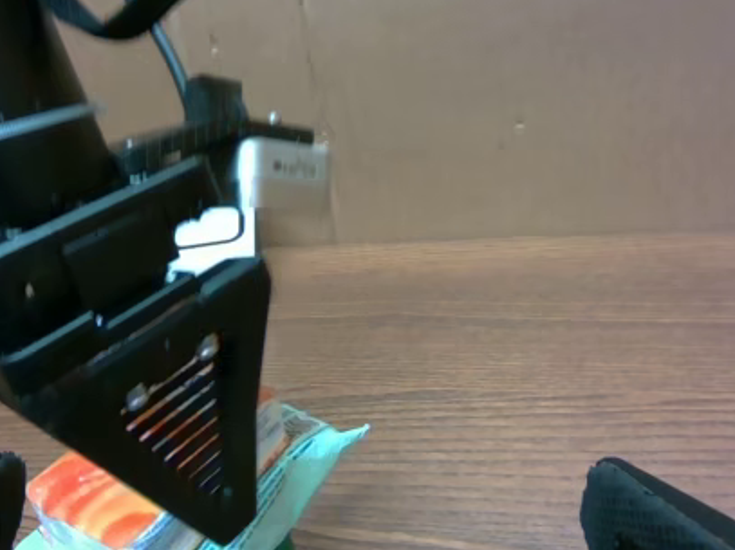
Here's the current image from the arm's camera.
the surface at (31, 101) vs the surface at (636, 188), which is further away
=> The surface at (636, 188)
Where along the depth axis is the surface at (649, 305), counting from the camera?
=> Roughly 478 mm
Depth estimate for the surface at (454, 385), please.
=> Roughly 412 mm
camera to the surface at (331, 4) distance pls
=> Roughly 546 mm
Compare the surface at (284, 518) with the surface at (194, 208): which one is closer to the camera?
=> The surface at (194, 208)
